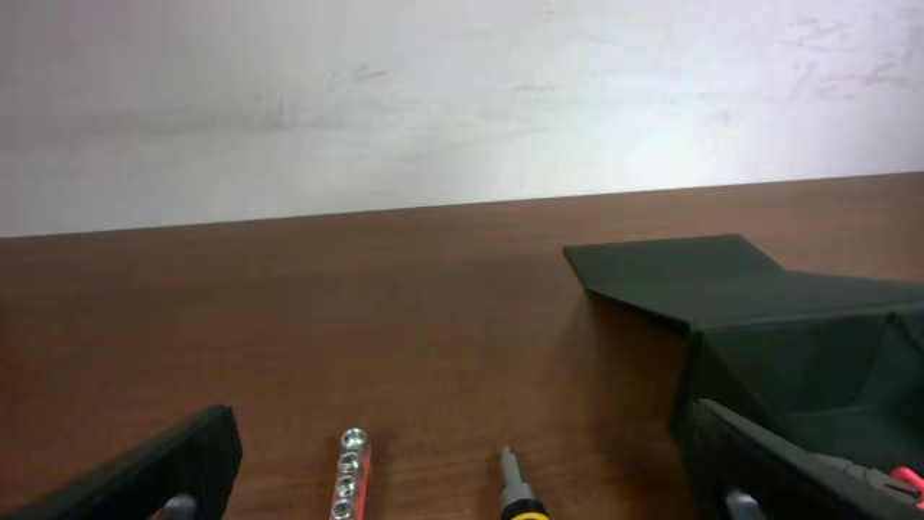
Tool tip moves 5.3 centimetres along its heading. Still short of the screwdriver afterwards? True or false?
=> true
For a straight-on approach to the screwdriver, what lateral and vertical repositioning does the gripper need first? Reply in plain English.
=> Centering the claw on the screwdriver means moving it 2.8 centimetres right and 14.4 centimetres down.
